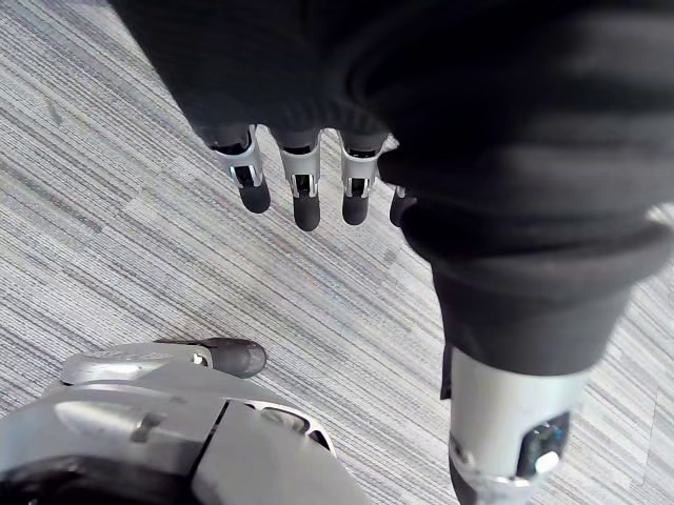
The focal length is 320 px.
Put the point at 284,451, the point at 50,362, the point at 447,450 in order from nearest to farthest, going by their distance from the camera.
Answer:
the point at 284,451 < the point at 50,362 < the point at 447,450

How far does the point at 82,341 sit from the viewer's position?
453 mm

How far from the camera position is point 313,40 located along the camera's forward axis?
64 mm

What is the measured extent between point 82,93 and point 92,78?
3.0 centimetres

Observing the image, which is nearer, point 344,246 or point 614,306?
point 614,306

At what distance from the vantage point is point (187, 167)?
0.53 m

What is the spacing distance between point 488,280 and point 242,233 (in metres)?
0.52

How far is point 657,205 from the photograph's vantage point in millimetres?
55

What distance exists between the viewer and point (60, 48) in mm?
494

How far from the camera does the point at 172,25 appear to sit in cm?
6.7

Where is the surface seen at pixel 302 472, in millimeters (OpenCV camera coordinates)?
(-15, 72, 109)

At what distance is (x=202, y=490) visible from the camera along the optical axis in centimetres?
9.1

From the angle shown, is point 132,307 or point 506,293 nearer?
point 506,293

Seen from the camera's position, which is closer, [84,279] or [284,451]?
[284,451]

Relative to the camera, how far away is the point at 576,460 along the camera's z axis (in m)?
0.70

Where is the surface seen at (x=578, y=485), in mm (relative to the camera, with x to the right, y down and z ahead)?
(506, 485, 690)

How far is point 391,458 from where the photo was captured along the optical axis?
22.05 inches

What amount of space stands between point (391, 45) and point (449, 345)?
0.225 ft

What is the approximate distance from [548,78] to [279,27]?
0.05 meters

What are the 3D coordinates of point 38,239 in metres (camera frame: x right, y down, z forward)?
(-0.440, -0.033, 0.455)

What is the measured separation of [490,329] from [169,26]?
0.10 meters

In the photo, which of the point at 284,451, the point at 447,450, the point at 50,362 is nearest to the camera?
the point at 284,451

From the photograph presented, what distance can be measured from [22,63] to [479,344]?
73.1 centimetres
